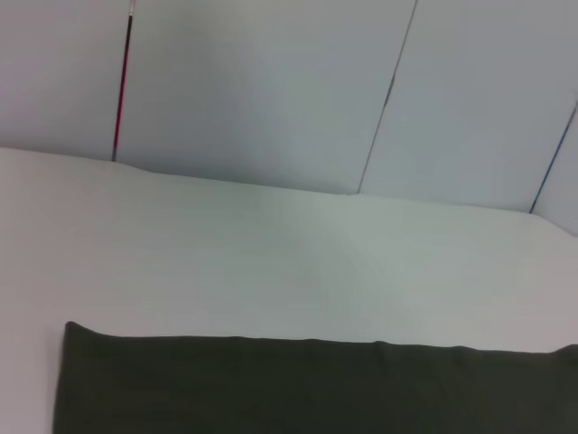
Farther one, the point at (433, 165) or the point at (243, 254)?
point at (433, 165)
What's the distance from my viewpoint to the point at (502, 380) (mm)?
492
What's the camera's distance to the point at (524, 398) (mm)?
474
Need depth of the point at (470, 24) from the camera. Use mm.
831
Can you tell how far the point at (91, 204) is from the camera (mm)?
632
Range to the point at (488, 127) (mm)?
925
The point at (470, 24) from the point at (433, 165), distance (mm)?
223
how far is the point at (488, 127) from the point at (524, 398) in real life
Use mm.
563
